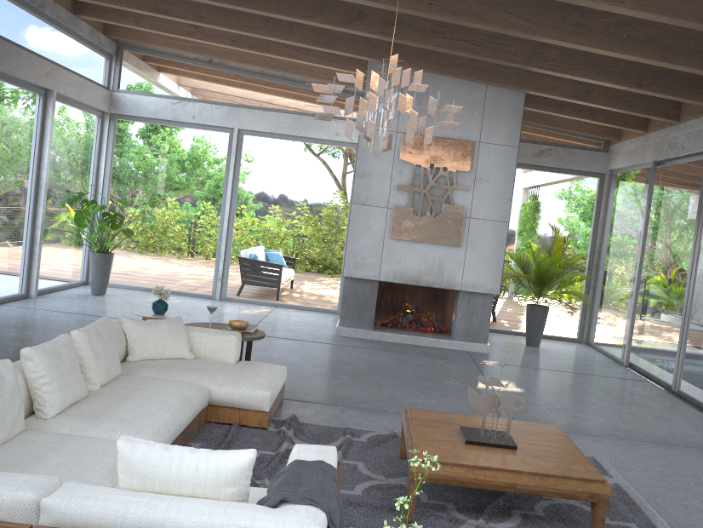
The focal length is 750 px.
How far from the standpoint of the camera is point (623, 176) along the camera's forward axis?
432 inches

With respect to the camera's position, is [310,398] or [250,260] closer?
[310,398]

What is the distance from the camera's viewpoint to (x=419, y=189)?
9.59 metres

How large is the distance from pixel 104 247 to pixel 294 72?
3729 mm

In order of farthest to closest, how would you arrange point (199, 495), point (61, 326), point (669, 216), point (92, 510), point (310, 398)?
point (669, 216), point (61, 326), point (310, 398), point (199, 495), point (92, 510)

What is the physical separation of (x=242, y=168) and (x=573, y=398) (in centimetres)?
650

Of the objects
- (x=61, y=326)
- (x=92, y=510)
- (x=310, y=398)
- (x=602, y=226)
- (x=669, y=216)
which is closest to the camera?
(x=92, y=510)

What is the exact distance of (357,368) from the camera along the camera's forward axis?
7809mm

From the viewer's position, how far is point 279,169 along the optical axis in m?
11.8

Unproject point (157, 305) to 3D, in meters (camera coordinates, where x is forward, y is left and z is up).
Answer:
(6.40, 1.63, -0.35)

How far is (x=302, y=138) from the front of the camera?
11.7 meters

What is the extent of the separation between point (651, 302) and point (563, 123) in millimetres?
3078

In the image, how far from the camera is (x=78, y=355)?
4.63 meters

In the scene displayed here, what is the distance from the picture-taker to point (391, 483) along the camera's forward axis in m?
4.48

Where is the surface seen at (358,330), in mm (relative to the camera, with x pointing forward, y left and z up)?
(9758, -96, -863)

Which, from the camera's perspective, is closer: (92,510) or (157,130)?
(92,510)

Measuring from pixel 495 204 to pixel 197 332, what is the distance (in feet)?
16.0

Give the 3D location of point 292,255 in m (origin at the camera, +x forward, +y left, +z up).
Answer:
(11.89, 0.92, 0.14)

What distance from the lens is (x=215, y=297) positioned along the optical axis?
11910 mm

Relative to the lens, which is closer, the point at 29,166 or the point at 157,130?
the point at 29,166

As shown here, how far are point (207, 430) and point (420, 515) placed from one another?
1.75 m

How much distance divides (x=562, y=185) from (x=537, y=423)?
7446 millimetres

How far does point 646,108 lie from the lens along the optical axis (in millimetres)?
8868
